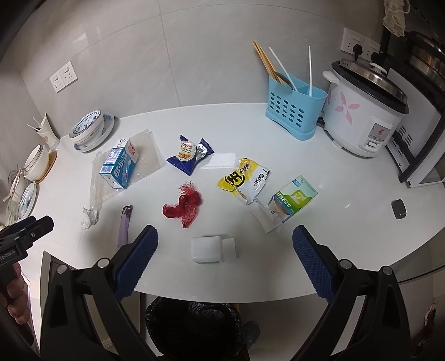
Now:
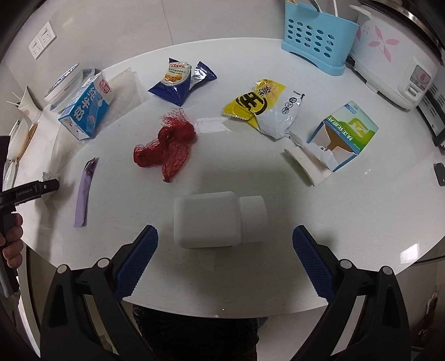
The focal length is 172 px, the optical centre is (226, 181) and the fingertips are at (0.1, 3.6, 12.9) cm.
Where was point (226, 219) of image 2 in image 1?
[215, 249]
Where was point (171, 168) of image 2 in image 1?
[187, 220]
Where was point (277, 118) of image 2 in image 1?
[250, 189]
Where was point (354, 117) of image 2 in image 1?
[297, 189]
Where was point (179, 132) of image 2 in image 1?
[191, 198]
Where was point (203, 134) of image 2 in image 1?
[205, 199]
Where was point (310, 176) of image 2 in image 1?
[263, 227]
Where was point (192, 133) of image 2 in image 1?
[199, 199]
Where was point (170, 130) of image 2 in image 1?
[185, 197]
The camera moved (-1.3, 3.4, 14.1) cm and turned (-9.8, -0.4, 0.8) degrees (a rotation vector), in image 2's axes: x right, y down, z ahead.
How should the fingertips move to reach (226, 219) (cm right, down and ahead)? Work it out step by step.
In image 1: (215, 249)
Lens distortion: small
With the camera's turn undone = (215, 249) rotated by (9.8, 0.4, -0.8) degrees = (217, 217)
Parallax in x = 217 - 226 = -9 px, too small to triangulate
Depth by eye: about 11.5 cm
Right of the camera = (x - centre x) * depth / focal length = (226 - 226) * 11.5 / 172 = 0.0 cm
Down from the camera = (y - centre y) * depth / focal length = (219 - 181) * 11.5 / 172 = 2.5 cm
From the fingertips = (right, down, depth) - fingertips = (0.0, 2.5, 11.5) - (0.1, 3.6, 12.9) = (-0.1, -1.1, -1.4) cm
Would the fingertips close on that exact spot? maybe
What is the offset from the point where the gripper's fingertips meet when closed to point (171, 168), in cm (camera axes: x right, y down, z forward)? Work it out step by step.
In image 1: (187, 220)
Lens distortion: too large to triangulate
Depth by eye: about 16.9 cm
Right of the camera: about -5.6 cm
Down from the camera: about -1.3 cm
From the fingertips = (right, down, depth) - fingertips = (-5.6, -1.3, 16.9) - (0.1, 3.6, 12.9) = (-5.7, -4.9, 4.0) cm
Would the fingertips close on that exact spot? no
